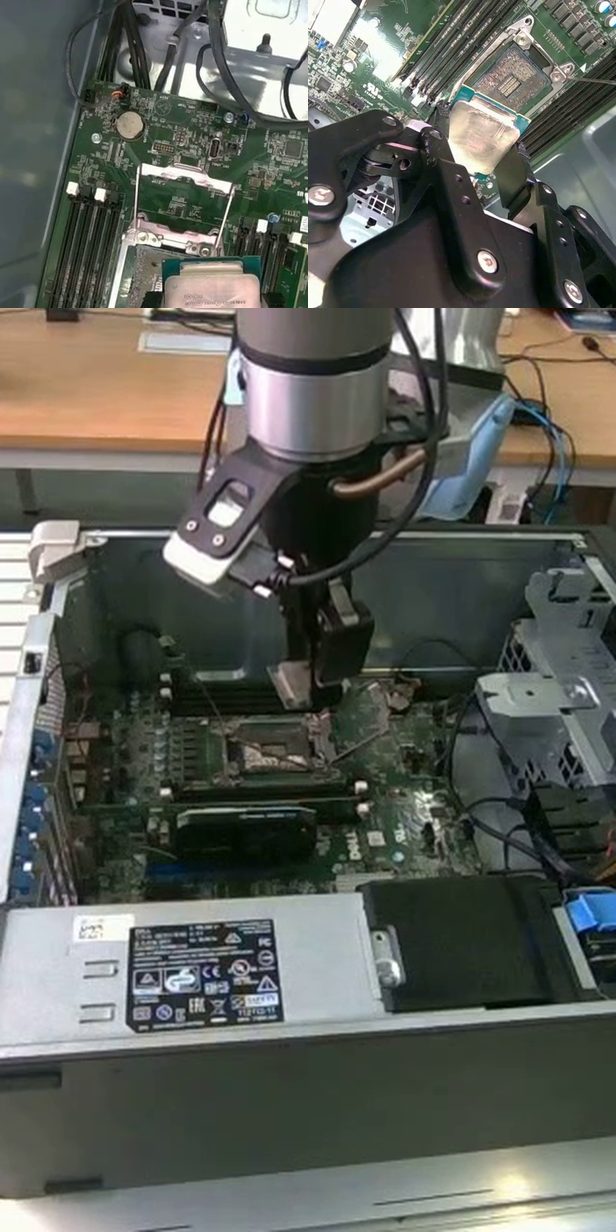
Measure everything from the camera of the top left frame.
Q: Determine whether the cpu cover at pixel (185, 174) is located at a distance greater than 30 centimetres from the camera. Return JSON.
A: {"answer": false}
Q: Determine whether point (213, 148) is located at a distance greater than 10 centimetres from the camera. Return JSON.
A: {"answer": true}
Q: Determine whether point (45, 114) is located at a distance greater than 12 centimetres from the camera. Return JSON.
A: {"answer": true}
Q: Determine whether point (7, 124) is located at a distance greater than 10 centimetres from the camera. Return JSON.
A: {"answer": true}
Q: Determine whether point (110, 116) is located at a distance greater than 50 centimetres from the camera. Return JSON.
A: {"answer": false}
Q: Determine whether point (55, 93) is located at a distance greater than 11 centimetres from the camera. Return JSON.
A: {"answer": true}
